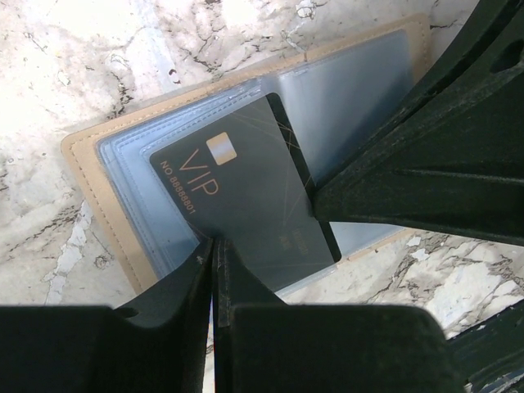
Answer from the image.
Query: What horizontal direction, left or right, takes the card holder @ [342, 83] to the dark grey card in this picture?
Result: Left.
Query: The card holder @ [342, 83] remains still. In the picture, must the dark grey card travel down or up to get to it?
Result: Up.
